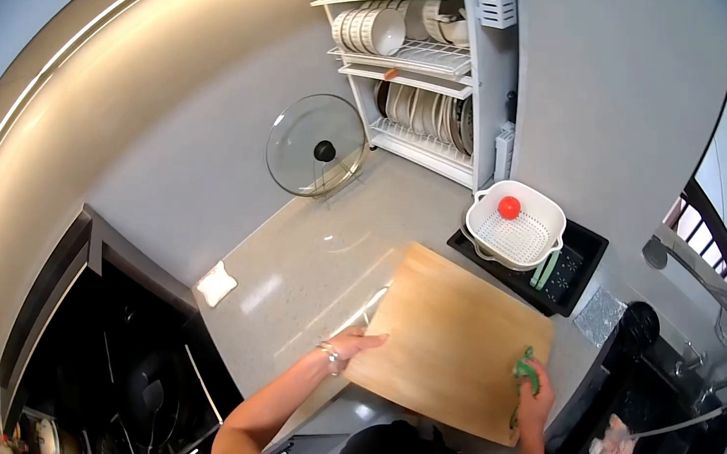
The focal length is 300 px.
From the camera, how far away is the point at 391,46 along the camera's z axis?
0.652 metres

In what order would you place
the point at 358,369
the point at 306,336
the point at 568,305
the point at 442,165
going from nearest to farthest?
the point at 358,369 < the point at 568,305 < the point at 306,336 < the point at 442,165

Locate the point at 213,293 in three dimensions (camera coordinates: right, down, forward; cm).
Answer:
(-46.3, 19.8, 82.8)

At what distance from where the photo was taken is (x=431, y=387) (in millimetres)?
458

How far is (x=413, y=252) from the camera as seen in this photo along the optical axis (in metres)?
0.572

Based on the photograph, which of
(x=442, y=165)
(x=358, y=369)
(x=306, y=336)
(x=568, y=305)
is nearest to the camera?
(x=358, y=369)

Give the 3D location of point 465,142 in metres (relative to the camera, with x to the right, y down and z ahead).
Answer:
(0.272, -0.231, 0.751)

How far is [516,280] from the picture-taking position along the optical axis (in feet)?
2.131

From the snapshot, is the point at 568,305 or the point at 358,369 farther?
the point at 568,305

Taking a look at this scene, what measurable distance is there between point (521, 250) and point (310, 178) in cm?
72.3

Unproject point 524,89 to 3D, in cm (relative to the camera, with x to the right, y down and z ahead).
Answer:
(33.5, -29.5, 52.1)

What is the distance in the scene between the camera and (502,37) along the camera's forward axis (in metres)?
0.503

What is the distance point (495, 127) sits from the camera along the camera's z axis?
0.702 metres

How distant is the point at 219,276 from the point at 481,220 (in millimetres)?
794

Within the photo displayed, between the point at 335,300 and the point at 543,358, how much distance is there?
0.526m

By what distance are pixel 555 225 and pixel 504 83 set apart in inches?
15.13

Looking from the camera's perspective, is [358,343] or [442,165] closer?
[358,343]

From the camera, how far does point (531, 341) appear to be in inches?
20.71

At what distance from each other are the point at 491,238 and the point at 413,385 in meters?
0.437

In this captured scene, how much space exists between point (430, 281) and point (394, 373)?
0.582 feet

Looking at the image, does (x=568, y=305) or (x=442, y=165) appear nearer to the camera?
(x=568, y=305)

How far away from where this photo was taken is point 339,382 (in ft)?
1.967

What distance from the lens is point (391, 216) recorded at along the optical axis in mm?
866
